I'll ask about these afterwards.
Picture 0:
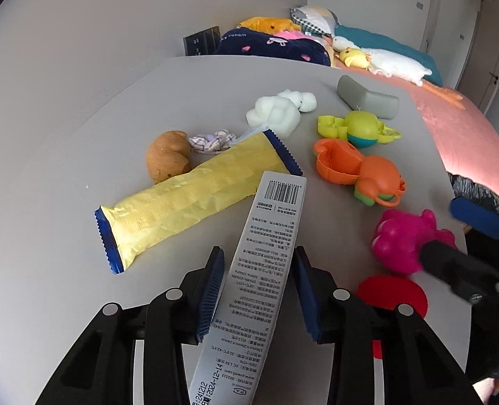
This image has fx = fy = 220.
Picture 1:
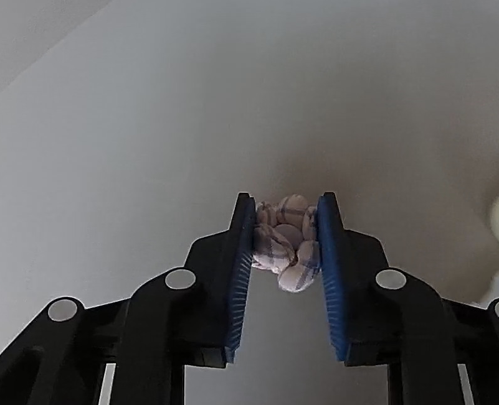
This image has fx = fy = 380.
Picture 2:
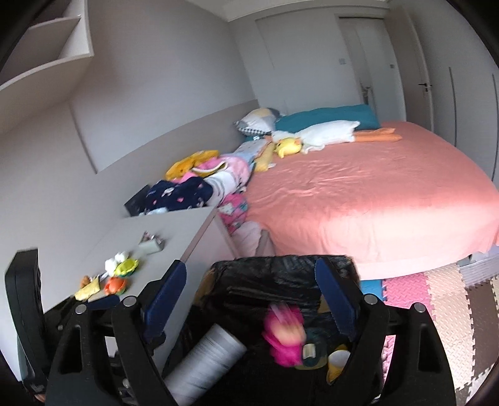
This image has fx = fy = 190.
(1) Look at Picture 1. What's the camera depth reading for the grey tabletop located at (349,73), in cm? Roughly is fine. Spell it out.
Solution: Eighteen centimetres
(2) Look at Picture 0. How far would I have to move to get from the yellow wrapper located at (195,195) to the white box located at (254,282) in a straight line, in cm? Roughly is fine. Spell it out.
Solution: Seven centimetres
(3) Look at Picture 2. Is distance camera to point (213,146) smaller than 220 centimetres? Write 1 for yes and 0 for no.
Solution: 1
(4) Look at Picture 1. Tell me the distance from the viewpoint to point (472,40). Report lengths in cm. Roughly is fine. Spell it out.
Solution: Eighteen centimetres
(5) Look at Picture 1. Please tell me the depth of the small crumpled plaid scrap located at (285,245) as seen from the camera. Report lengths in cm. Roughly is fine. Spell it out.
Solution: Twelve centimetres
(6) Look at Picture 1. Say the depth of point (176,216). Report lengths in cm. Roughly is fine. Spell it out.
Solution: Fifteen centimetres
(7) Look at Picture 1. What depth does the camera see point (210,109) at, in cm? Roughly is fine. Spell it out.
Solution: Eighteen centimetres
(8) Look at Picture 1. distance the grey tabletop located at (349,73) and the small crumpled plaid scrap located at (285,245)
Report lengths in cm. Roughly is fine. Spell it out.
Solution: Ten centimetres
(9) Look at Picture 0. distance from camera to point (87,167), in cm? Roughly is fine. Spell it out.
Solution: Eighteen centimetres
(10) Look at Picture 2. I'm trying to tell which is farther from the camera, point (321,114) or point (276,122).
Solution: Point (276,122)
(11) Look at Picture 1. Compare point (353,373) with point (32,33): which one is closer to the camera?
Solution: Point (353,373)
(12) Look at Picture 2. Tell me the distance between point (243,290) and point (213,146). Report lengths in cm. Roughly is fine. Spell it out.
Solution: One hundred eighteen centimetres
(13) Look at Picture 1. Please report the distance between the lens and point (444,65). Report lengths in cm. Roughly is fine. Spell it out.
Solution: Eighteen centimetres
